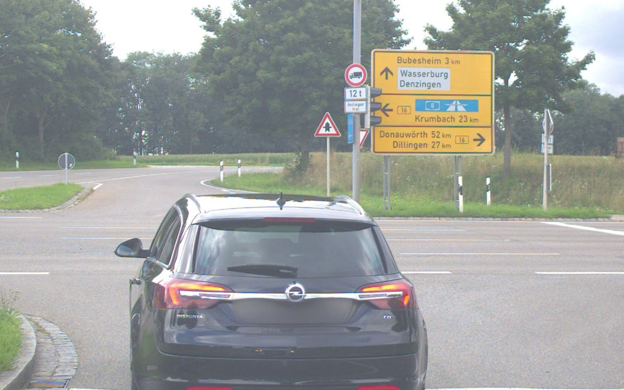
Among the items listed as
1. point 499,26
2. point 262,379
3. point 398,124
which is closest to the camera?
point 262,379

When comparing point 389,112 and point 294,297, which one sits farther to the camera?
point 389,112

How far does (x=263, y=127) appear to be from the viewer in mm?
70961

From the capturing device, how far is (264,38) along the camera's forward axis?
69229 millimetres

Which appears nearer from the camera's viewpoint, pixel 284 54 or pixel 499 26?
pixel 499 26

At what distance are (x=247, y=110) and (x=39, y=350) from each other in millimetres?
58701

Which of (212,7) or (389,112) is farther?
(212,7)

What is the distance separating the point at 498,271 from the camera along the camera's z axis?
23.3m

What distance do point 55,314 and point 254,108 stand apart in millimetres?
54581

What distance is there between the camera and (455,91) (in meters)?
40.4

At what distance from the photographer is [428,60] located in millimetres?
40355

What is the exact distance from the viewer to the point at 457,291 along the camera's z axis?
2036cm

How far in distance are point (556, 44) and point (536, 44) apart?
2.35 ft

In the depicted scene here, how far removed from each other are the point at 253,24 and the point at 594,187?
2129 centimetres

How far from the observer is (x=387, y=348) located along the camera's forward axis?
8.40 metres

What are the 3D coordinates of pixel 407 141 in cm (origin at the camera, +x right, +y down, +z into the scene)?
(256, -144, 4032)

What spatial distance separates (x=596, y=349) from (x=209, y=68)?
2265 inches

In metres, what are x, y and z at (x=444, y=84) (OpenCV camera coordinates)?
(3.60, -2.96, 40.46)

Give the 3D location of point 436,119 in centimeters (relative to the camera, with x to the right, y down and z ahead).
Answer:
(335, -202, 4040)

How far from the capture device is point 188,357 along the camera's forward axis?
8.26 meters

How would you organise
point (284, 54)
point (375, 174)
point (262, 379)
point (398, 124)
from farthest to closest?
point (284, 54), point (375, 174), point (398, 124), point (262, 379)

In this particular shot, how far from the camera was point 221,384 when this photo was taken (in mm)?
8272

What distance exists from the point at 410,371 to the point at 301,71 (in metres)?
60.0
